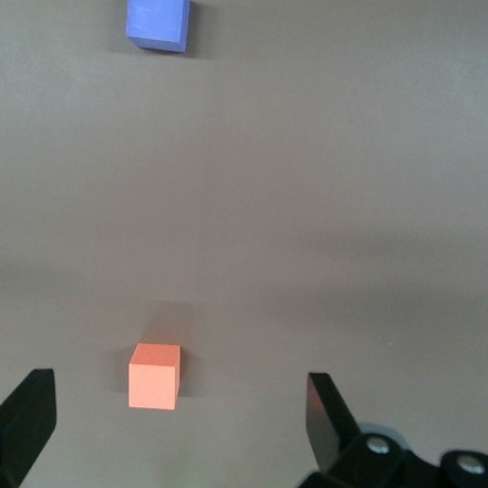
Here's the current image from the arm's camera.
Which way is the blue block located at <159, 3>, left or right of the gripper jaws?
left
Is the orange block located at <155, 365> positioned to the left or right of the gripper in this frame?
left
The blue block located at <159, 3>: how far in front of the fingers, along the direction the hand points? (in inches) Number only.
12.7
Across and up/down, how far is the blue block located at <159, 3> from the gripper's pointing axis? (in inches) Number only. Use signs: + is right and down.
(-1.7, -10.2)
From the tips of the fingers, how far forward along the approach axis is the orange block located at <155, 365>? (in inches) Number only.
14.6
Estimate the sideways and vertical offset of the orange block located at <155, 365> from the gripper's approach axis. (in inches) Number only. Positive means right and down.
(-2.4, 6.6)
